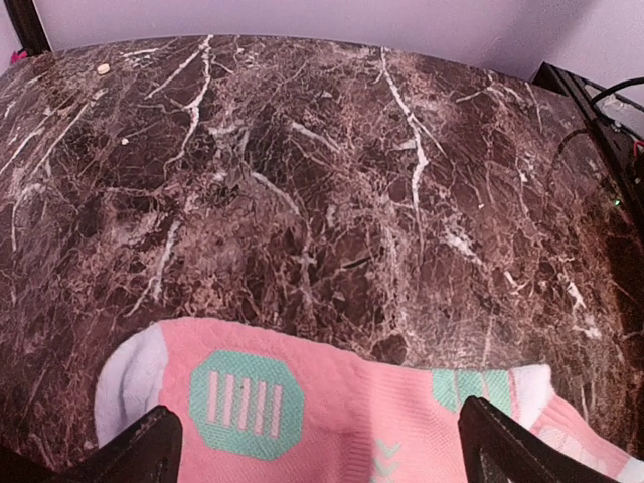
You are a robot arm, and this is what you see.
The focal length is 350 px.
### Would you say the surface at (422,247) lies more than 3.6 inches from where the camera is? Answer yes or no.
Yes.

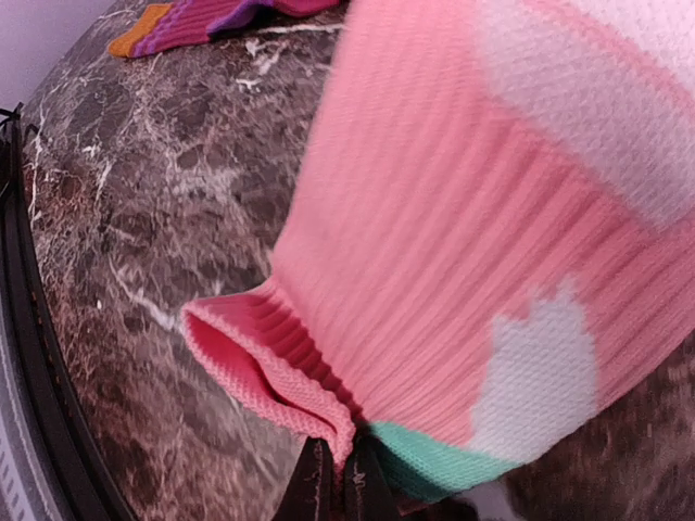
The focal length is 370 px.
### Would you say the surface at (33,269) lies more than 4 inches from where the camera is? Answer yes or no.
Yes.

